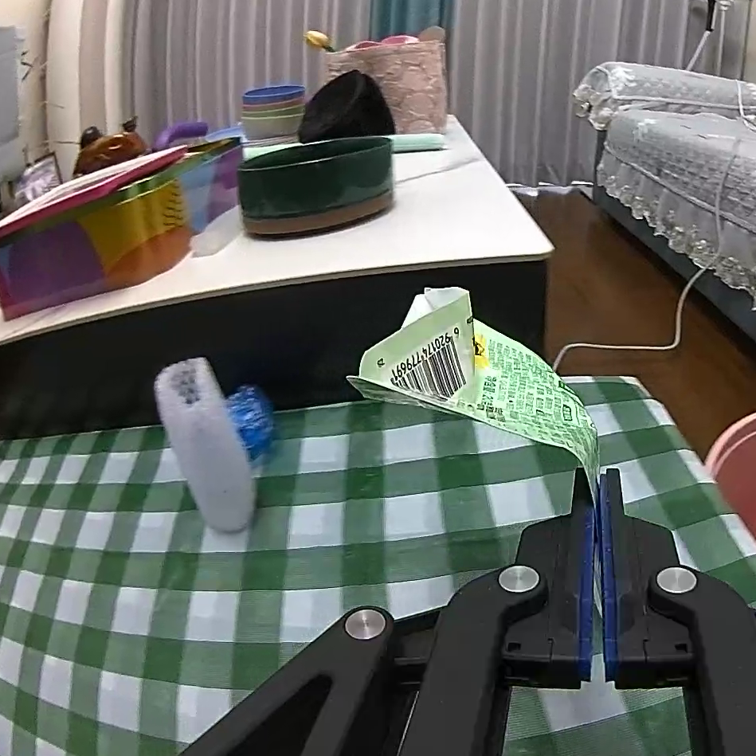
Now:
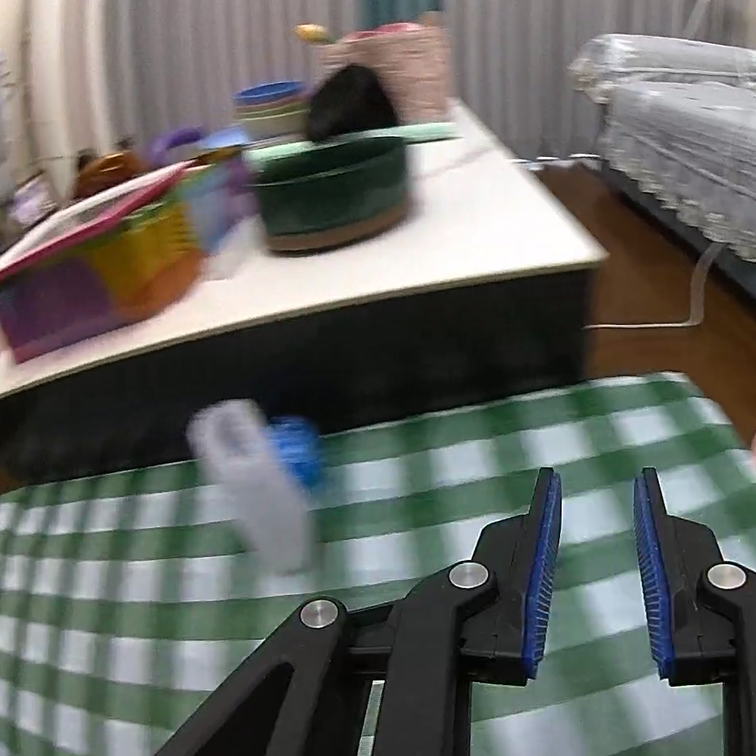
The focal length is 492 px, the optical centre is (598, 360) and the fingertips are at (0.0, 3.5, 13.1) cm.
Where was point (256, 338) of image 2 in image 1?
[228, 309]
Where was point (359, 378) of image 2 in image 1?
[319, 359]
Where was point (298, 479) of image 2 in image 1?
[247, 447]
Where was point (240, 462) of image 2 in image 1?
[196, 426]
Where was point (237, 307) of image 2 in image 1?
[218, 278]
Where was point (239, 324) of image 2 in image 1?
[215, 294]
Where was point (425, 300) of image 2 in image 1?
[389, 282]
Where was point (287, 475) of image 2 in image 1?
[238, 443]
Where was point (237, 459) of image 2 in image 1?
[194, 423]
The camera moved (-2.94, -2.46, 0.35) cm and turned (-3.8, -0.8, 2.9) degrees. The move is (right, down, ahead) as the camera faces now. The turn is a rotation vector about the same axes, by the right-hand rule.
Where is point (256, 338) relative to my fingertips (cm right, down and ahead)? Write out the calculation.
In image 1: (228, 309)
Lens distortion: too large to triangulate
Depth by eye ≈ 24.6 cm
Right of the camera ≈ -20.9 cm
Down from the camera ≈ -1.3 cm
From the fingertips = (right, down, depth) - fingertips = (-20.9, -1.3, 24.6) - (0.0, 3.5, 13.1) = (-20.9, -4.8, 11.5) cm
Between the fingers? no
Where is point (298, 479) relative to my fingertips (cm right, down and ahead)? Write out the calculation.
In image 1: (247, 447)
Lens distortion: significant, but it mostly cancels in the depth
Corrected for the turn = (247, 447) rotated by (3.8, 0.8, -2.9) degrees = (265, 430)
Parallax in y = 430 - 479 = -49 px
Pixels from centre = 430 - 360 = 70 px
Depth = (focal length · move down - pixels from centre · move ahead) / parallax = (492 · (-2.46) - 70 · 0.35) / (-49) = (-1210.32 - 24.5) / (-49) = -1234.82 / (-49) = 25.2 cm
Right of the camera ≈ -18.3 cm
Down from the camera ≈ 7.2 cm
From the fingertips = (right, down, depth) - fingertips = (-18.3, 7.2, 25.2) - (0.0, 3.5, 13.1) = (-18.3, 3.7, 12.1) cm
Between the fingers? no
